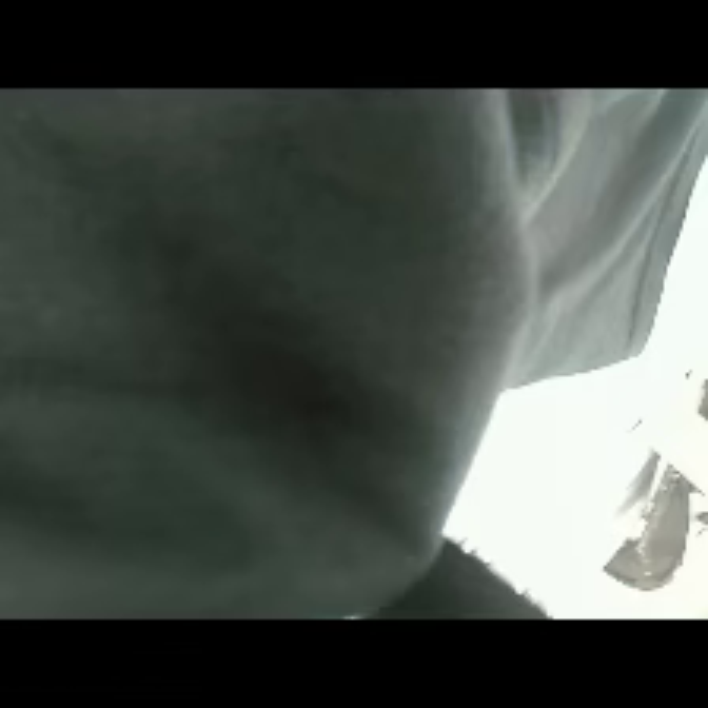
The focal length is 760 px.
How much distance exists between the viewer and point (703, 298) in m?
0.440
